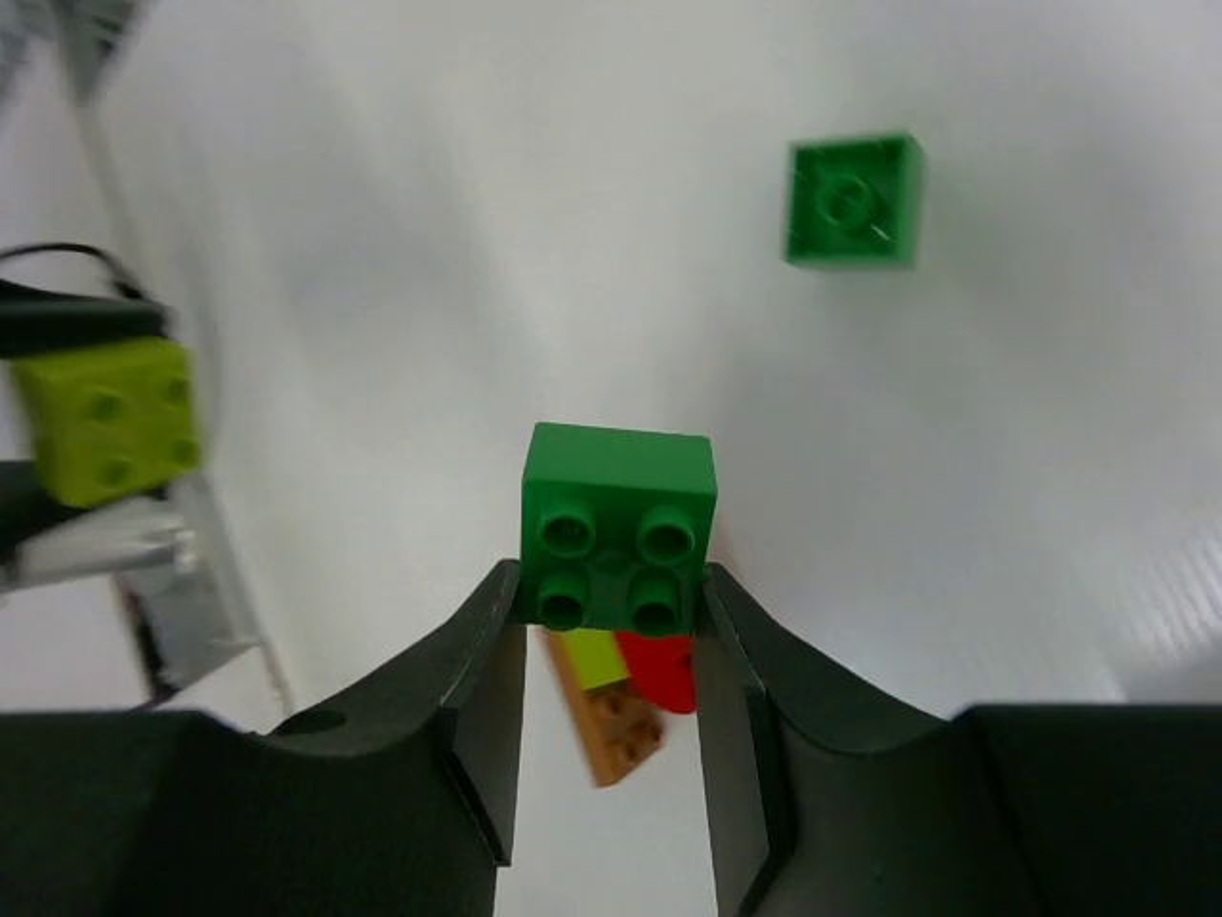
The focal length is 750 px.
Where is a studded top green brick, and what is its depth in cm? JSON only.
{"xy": [854, 191], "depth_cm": 20.0}
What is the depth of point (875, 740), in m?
0.063
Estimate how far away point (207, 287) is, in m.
0.398
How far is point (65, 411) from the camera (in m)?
0.159
